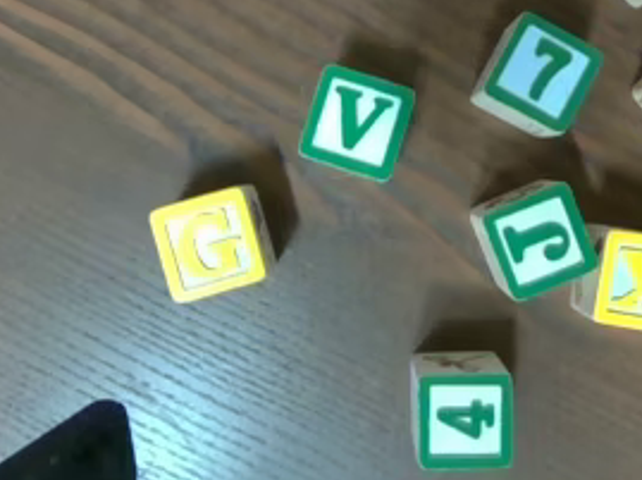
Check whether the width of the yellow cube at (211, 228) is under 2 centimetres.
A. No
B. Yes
A. No
